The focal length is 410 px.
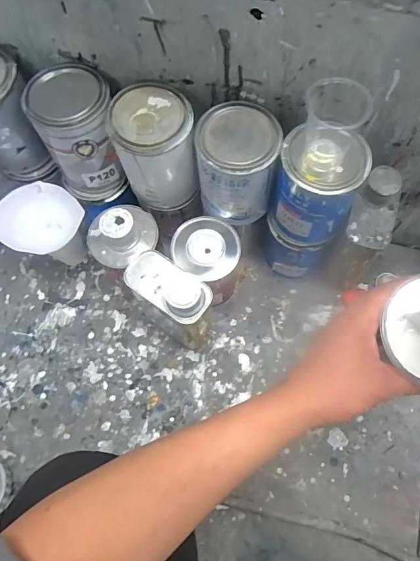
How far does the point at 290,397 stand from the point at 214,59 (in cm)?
40.4

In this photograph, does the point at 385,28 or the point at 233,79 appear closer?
the point at 385,28

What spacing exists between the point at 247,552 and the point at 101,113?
2.091 ft

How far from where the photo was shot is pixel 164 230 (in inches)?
25.86

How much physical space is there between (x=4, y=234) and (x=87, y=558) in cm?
52.7

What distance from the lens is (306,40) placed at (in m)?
0.442

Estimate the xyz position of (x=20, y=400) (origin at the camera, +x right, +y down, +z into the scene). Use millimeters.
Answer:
(-303, 194, 675)

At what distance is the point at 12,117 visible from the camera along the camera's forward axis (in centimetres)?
57.5

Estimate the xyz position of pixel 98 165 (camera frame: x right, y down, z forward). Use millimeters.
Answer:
(-156, -162, 600)

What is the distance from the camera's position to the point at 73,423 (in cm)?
65.5

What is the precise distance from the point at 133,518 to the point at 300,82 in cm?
48.0

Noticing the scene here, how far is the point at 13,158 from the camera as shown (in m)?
0.639

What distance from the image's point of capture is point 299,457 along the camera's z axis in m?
0.618

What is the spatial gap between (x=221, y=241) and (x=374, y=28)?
30.4 cm

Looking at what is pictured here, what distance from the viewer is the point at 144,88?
538mm

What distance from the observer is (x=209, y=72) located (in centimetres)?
52.2

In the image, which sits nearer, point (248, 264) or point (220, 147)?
point (220, 147)

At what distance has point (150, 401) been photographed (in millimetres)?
660

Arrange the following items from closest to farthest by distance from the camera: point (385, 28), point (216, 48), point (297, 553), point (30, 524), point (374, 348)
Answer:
point (30, 524) < point (374, 348) < point (385, 28) < point (216, 48) < point (297, 553)

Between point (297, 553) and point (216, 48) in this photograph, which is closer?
point (216, 48)

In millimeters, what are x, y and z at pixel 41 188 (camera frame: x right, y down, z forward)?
(-256, -139, 656)

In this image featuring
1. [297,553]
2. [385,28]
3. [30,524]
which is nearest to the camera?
[30,524]

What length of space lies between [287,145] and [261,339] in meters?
0.327
